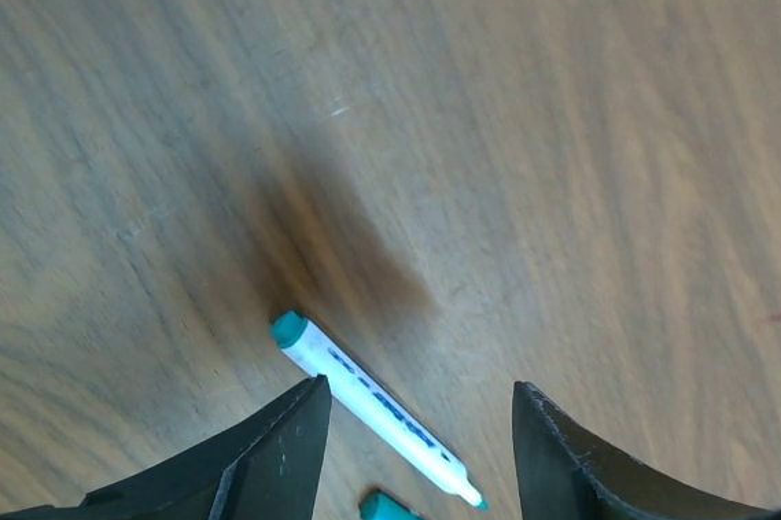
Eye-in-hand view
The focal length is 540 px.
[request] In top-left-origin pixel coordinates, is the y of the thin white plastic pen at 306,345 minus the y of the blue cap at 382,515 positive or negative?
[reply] Negative.
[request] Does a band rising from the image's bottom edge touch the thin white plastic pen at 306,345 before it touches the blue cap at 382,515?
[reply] No.
